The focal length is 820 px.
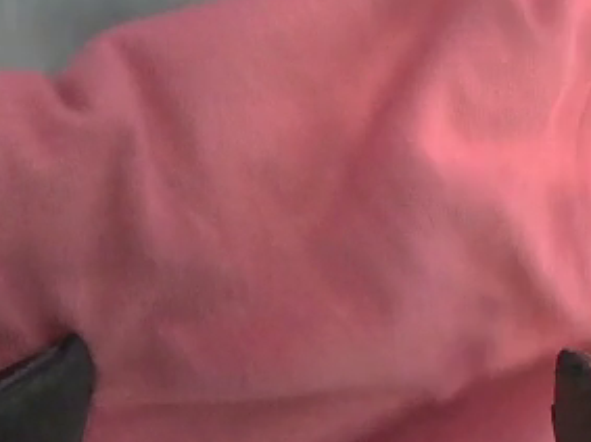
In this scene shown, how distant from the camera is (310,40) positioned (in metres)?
0.150

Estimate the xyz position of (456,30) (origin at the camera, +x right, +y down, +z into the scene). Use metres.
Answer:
(0.031, -0.036, 0.157)

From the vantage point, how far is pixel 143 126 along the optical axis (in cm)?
14.2

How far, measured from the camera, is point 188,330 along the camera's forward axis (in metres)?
0.151

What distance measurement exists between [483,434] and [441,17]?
0.293ft

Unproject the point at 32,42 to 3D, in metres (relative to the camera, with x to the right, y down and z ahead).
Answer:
(-0.042, -0.029, 0.136)

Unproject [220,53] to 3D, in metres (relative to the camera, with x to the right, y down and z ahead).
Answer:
(-0.013, -0.029, 0.145)

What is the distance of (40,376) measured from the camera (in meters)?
0.130

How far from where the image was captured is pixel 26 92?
5.34 inches

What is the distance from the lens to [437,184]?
15.7 centimetres

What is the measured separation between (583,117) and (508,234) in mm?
31

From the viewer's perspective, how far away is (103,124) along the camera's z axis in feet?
0.457

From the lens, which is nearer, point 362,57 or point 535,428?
point 362,57

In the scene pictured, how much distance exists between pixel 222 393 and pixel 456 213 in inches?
2.26

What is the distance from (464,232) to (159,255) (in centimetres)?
6.0

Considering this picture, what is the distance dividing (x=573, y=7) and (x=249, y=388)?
0.326ft

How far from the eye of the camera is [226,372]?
155 millimetres

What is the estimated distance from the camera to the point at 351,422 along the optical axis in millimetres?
168

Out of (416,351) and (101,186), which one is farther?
(416,351)

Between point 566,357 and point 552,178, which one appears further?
point 552,178

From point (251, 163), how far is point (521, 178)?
0.057 metres
